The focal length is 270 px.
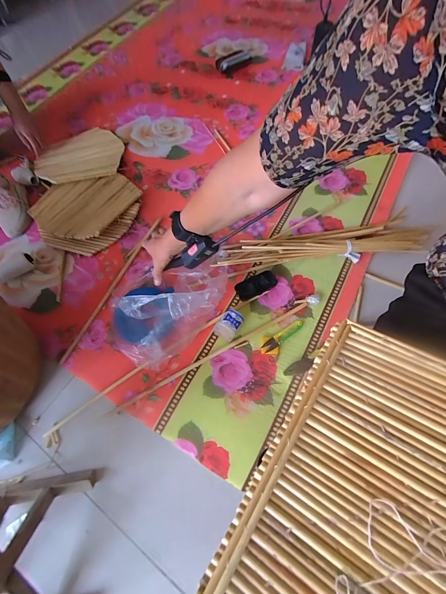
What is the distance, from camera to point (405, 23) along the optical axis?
0.14 metres

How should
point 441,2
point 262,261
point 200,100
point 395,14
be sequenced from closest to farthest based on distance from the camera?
point 441,2, point 395,14, point 262,261, point 200,100

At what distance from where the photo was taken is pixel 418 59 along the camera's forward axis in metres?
0.15

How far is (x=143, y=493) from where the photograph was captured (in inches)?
21.53

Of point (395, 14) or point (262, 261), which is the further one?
point (262, 261)

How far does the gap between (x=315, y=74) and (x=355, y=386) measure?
26.2 cm

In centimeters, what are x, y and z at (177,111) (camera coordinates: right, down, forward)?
(-18.2, -74.7, 108.6)

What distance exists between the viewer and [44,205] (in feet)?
2.80

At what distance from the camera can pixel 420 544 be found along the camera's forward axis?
187 millimetres

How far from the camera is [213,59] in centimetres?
123.9

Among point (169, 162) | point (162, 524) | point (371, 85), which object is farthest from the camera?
point (169, 162)

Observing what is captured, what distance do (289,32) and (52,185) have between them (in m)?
1.47

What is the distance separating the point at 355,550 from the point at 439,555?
5.5 centimetres

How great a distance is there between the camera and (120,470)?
56.7 centimetres

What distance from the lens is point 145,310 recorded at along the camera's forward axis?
62.3 cm

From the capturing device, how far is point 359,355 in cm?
27.2

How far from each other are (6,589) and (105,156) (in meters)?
1.08

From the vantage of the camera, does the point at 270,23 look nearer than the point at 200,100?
No

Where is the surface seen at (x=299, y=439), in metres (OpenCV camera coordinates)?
(0.066, 0.121, 0.230)

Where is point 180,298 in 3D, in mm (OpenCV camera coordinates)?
(-92, 2, 576)

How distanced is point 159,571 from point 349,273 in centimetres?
75.1

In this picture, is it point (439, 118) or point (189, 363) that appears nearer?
point (439, 118)

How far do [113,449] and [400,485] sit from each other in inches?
22.18
